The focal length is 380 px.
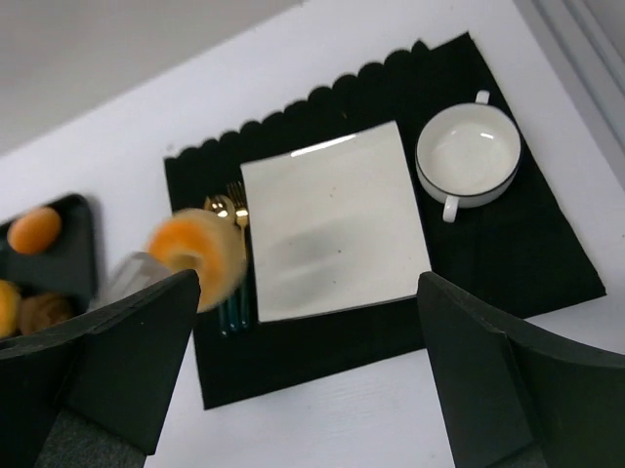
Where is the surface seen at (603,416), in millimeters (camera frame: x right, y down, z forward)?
(40, 26, 53)

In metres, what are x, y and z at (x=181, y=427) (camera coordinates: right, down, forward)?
(-0.178, 0.250, 0.483)

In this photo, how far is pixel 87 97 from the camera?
2.102 feet

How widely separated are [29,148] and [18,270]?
229 mm

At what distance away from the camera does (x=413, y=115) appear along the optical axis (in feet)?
1.561

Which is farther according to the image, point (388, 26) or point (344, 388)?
point (388, 26)

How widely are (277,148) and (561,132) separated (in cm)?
34.3

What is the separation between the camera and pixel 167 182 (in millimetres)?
569

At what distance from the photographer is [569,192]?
16.15 inches

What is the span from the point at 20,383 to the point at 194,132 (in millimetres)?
567

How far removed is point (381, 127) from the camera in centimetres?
47.6

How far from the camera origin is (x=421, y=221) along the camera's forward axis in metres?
0.434

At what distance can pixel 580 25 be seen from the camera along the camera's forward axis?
448mm

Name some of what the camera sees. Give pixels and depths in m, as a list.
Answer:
- plate (332, 219): 0.472 m
- white two-handled bowl (468, 154): 0.433 m

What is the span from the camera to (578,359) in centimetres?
6.5

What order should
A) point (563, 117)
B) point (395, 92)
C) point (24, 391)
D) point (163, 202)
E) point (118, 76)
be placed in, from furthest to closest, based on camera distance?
point (118, 76), point (163, 202), point (395, 92), point (563, 117), point (24, 391)

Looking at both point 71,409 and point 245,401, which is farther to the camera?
point 245,401

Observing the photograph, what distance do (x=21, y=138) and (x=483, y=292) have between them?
80.8 centimetres
